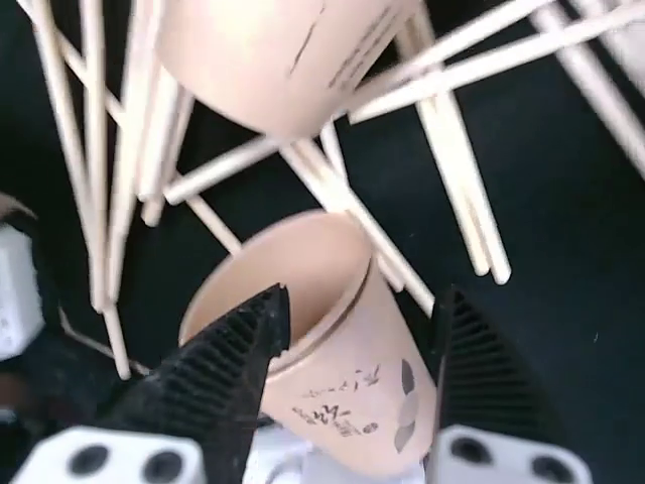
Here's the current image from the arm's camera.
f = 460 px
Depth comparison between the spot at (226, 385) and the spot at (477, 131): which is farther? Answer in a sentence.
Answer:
It's the spot at (477, 131).
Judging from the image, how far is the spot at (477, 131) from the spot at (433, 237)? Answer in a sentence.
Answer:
That's roughly 0.047 metres.
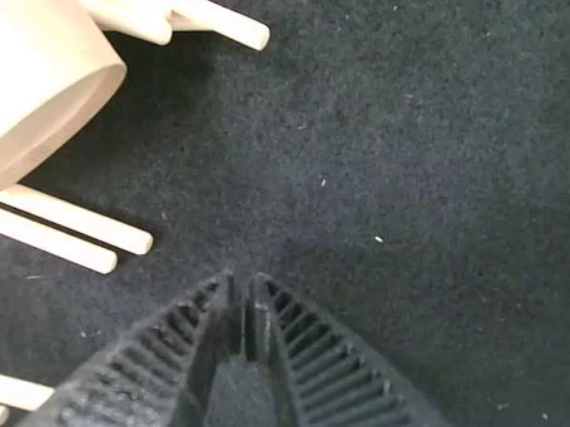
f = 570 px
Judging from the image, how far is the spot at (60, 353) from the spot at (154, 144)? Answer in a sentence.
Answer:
That's roughly 0.059 metres.
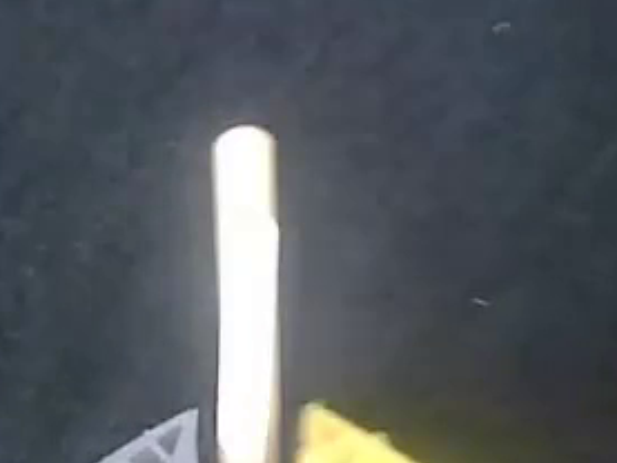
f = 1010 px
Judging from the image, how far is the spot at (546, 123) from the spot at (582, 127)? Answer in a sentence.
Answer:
That's roughly 0.005 metres.
